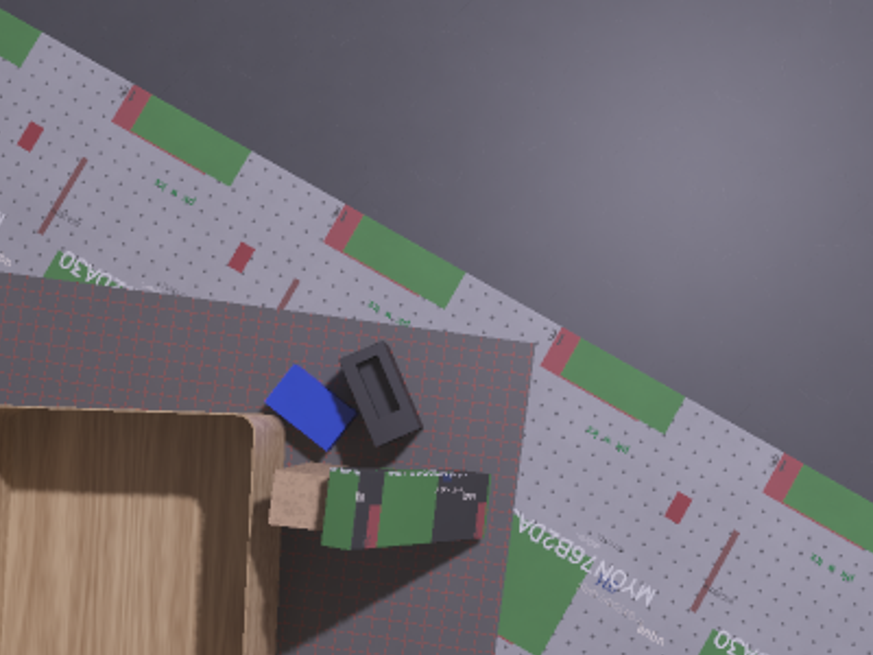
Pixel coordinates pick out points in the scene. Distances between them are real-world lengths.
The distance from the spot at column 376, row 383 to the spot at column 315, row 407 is 6 cm.
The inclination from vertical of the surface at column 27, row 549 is 90°.
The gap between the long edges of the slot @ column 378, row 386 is 2 cm.
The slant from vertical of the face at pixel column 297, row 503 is 90°.
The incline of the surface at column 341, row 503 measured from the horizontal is 25°.
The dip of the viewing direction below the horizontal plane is 85°.
